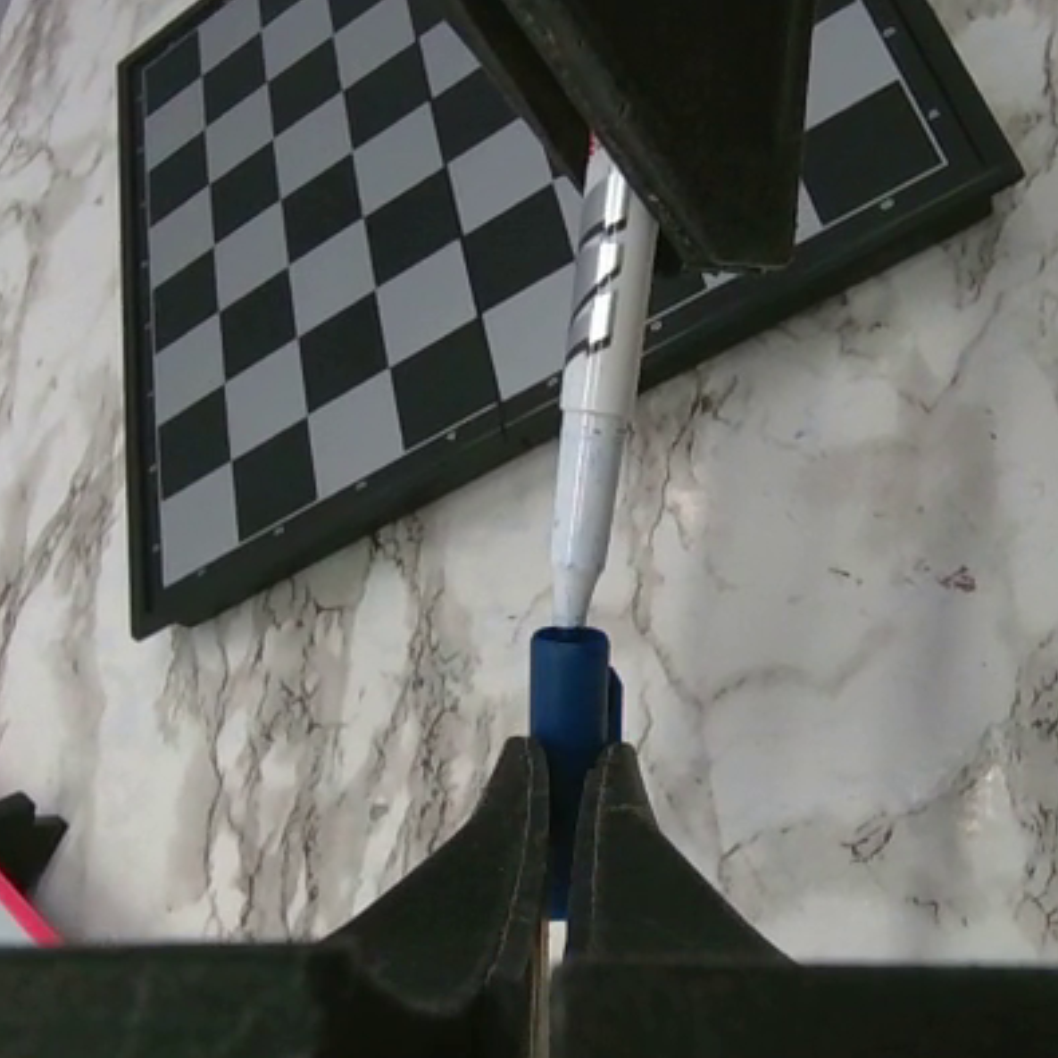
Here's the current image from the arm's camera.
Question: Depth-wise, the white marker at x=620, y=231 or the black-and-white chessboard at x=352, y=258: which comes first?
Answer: The white marker is nearer the lens.

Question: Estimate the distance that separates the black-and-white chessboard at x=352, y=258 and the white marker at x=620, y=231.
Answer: Roughly 27.5 centimeters in a straight line.

